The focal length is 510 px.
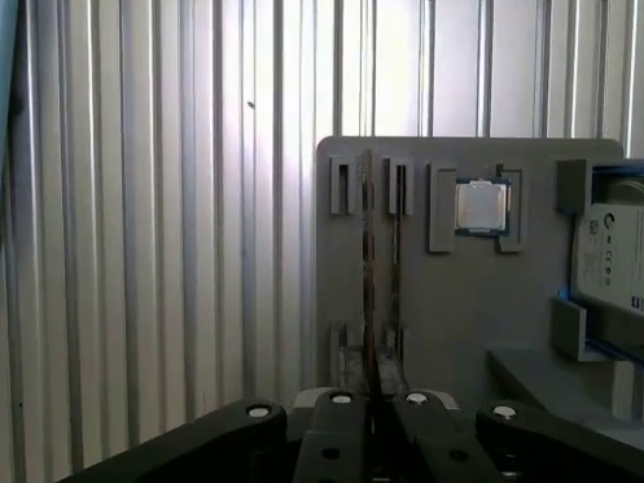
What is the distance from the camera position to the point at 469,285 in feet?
1.119

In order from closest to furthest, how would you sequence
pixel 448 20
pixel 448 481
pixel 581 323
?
pixel 448 481
pixel 581 323
pixel 448 20

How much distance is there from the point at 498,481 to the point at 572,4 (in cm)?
34.8

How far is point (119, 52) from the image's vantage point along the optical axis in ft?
1.084

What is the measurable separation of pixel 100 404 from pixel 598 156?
14.83 inches

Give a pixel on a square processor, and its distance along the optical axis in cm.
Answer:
(481,207), 32.7 cm

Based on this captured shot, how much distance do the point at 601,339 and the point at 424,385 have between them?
114mm

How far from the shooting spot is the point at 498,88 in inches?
13.20

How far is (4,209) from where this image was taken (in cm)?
34.0

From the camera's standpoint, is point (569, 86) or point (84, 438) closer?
point (569, 86)

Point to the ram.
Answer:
[368,269]

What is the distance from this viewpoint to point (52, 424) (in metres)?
0.358

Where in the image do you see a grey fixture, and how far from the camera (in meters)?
(472, 320), 0.344 meters

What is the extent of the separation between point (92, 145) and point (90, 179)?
22 millimetres

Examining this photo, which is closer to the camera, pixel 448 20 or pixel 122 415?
pixel 448 20

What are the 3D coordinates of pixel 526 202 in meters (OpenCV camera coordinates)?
(0.132, -0.025, 0.327)

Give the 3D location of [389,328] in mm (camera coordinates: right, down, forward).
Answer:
(44, 57, 339)

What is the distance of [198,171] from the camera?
0.340 m

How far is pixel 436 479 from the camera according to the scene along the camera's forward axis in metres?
0.081

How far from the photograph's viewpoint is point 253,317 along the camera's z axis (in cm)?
35.1
